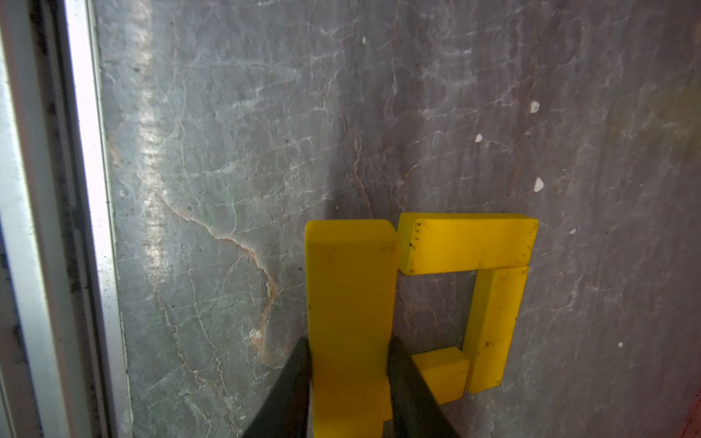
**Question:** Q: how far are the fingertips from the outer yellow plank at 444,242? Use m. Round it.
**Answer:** 0.07

